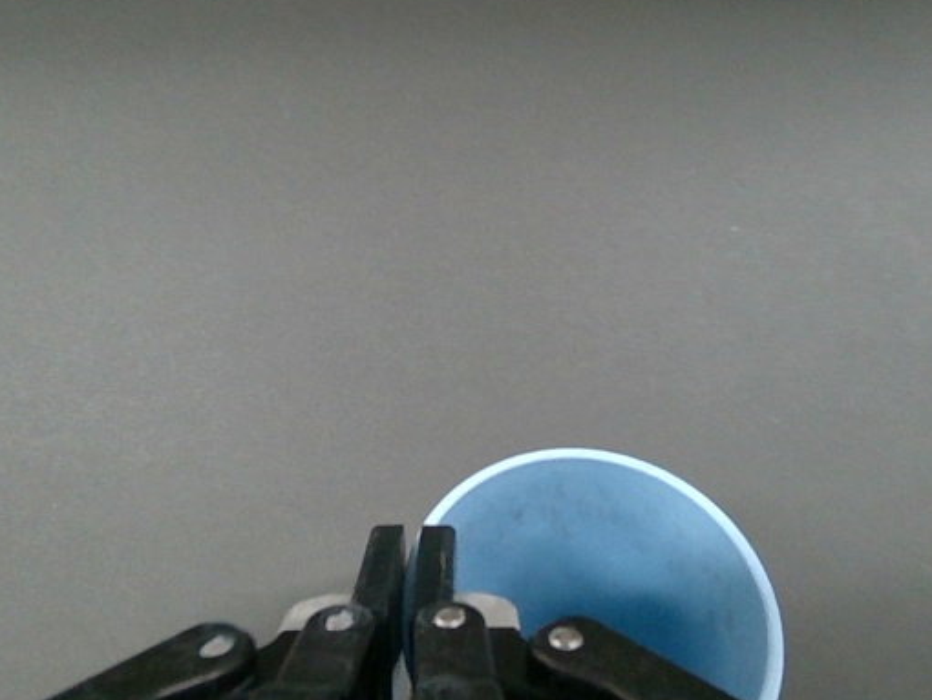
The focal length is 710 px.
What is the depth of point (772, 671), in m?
0.144
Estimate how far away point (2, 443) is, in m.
0.285
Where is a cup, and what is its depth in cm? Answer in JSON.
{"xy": [569, 532], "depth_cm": 20.1}
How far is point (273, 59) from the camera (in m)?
0.331
